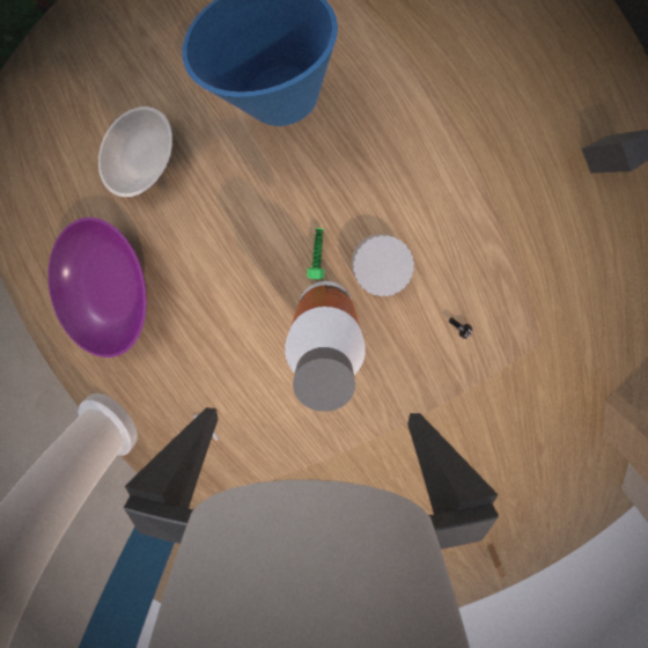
To grasp the bolt located at [462, 329], the jaws have to slide right.
The left/right displacement of the bowl located at [97, 287] relative to the tool tip is 9.0 in to the left.
The gripper is lined up with the bolt located at [317, 256] once it moves 0.1 in to the right and 2.0 in up.
The alignment correction needed for the cap in the end effector's frame is 2.1 in to the right and 1.8 in up.
I need to move sideways to line up with the cup, and the move is 1.6 in to the left.
